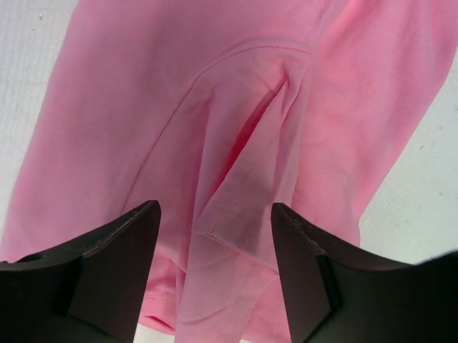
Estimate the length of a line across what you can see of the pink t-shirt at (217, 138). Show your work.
True size ≈ 20.8 cm
Edge pixels: (49, 82), (375, 191)
Size in pixels = √((375 - 49)² + (191 - 82)²) = 344 px
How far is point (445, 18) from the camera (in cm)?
14.8
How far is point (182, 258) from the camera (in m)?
0.17
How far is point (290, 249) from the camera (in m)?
0.11
